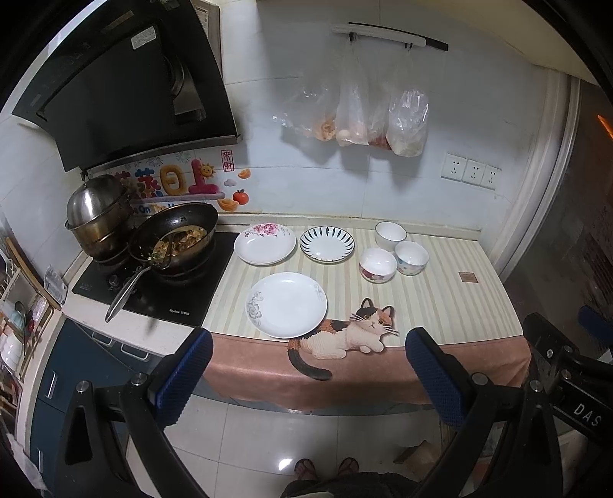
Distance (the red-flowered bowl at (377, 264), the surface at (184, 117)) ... 76.8 cm
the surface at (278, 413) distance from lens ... 109.2 cm
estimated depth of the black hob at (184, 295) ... 66.2 cm
